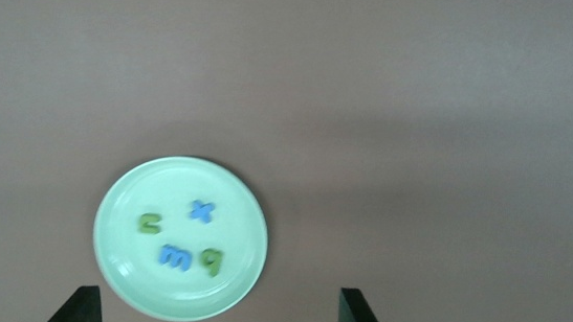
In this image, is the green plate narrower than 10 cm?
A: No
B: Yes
A: No
